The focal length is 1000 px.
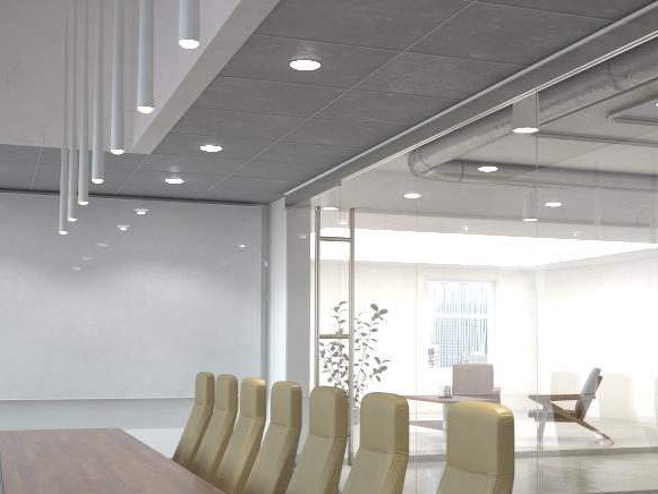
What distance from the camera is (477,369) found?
741 centimetres

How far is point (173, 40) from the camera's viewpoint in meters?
7.60

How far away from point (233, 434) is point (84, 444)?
3.98 feet

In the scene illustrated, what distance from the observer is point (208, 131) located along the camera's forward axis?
895 cm

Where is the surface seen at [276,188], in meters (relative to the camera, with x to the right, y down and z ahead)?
(-0.62, -0.69, 12.05)

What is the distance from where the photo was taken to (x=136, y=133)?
9418mm

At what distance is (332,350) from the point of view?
10584 mm

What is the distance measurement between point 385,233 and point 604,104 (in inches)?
139

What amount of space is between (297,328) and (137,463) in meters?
5.79

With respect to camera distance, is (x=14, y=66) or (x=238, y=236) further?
(x=238, y=236)

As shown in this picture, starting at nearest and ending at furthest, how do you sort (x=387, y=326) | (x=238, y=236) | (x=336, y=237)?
(x=387, y=326) → (x=336, y=237) → (x=238, y=236)

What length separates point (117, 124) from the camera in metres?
5.33

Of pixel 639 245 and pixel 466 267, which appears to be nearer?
pixel 639 245

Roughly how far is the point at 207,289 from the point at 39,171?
2749 millimetres

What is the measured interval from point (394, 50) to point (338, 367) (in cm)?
466

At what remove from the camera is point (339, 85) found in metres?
7.34

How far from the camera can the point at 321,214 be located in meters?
11.1

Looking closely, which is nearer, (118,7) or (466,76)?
(118,7)

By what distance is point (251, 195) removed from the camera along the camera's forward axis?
41.4 feet

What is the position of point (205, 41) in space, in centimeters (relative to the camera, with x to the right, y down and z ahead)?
(-78, -129, 646)

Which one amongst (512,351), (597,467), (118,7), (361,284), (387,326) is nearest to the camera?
(118,7)

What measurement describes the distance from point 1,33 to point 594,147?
230 inches

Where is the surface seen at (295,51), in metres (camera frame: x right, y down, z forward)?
(-0.22, -1.25, 6.53)
